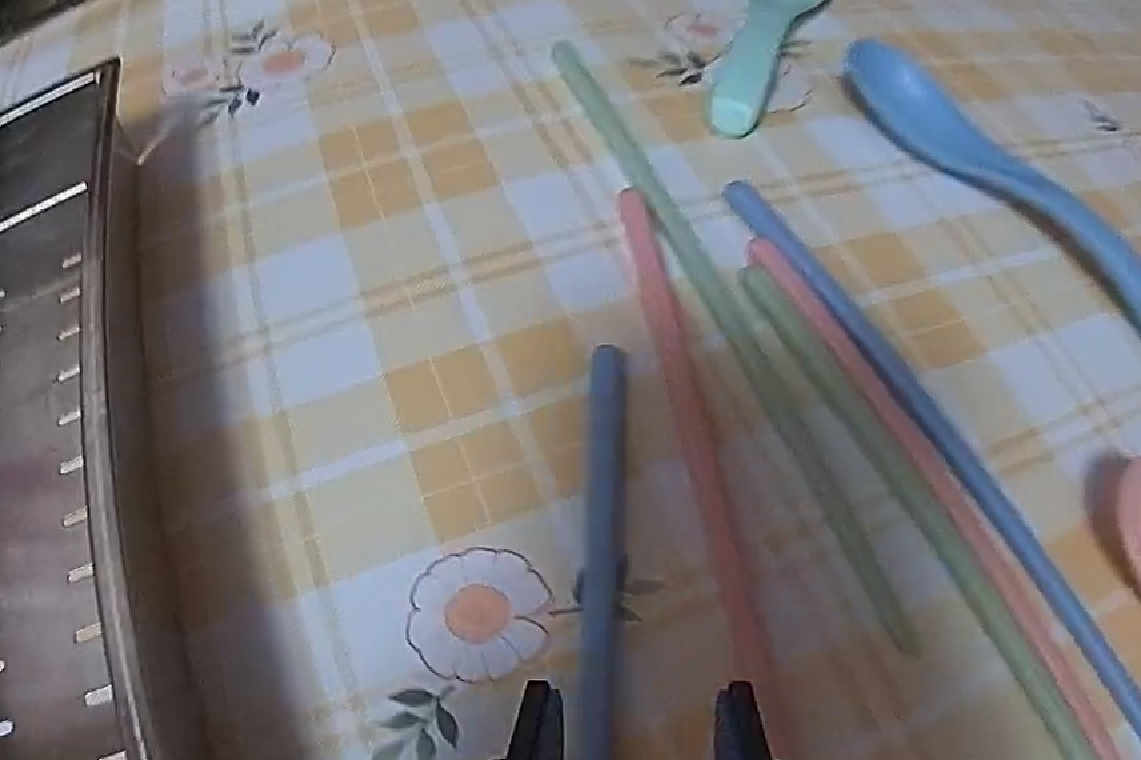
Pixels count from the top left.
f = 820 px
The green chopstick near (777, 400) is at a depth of 20 centimetres.
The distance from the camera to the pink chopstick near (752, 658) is 17 centimetres.
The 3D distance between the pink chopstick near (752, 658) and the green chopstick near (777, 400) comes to 7 centimetres.
